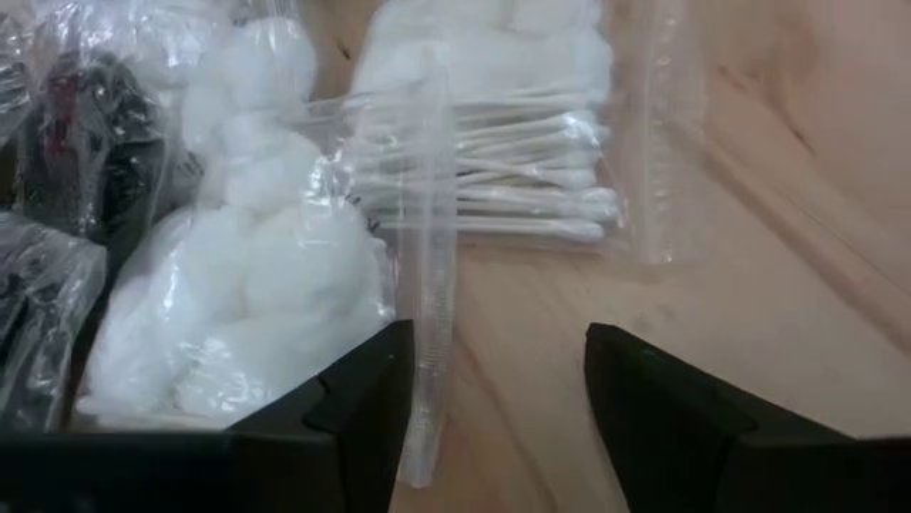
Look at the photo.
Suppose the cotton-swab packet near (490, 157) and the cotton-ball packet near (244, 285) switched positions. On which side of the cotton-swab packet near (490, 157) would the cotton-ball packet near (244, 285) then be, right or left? Right
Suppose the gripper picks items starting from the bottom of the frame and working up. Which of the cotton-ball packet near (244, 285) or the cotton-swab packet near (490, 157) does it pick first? The cotton-ball packet
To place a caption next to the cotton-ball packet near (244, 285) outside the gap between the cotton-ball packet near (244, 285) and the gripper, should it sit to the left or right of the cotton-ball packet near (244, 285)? Left
